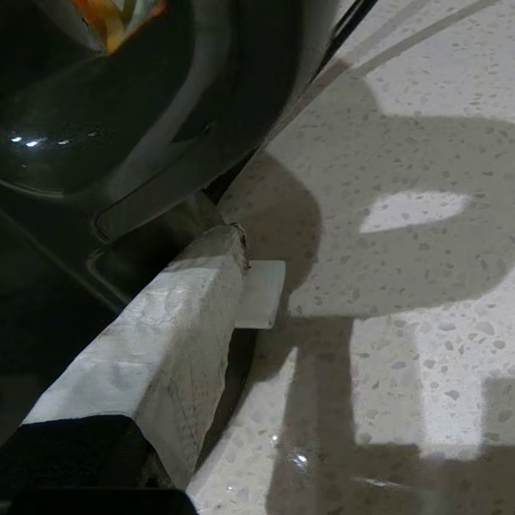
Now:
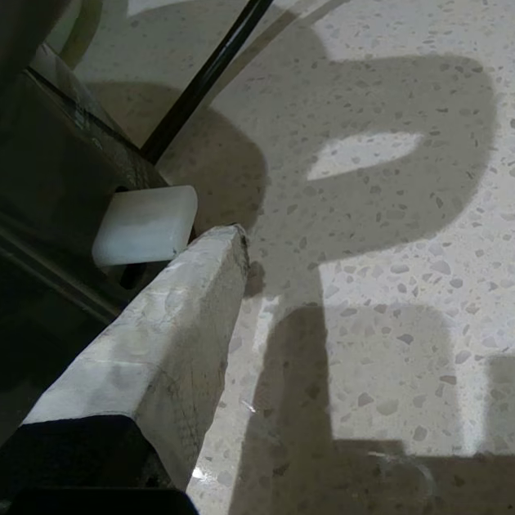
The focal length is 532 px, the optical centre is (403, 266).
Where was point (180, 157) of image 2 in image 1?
[237, 199]
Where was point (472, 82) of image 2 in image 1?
out of view
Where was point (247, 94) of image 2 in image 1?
[301, 141]
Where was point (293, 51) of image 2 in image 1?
[346, 101]
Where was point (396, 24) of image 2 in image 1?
[444, 83]
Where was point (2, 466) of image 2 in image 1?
on the gripper
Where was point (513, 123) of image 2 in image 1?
out of view
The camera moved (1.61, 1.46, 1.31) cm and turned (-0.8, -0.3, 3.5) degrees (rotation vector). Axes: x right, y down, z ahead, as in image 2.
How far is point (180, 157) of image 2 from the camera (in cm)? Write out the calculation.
In image 1: (237, 199)
Lens distortion: small
Without the rotation = (237, 199) rotated by (0.8, 0.3, -3.5) degrees = (236, 202)
Shift in x = 236 - 180 = 56 px
Pixels from centre = 236 - 403 = -167 px
Depth = (focal length × move right - pixels from centre × move ahead) / shift = (532 × 1.61 - (-167) × 1.31) / 56 = (856.52 - (-218.77)) / 56 = 1075.29 / 56 = 19.2 cm
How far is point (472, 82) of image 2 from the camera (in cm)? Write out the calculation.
In image 1: out of view, so can't triangulate
Estimated depth ≈ 18.5 cm
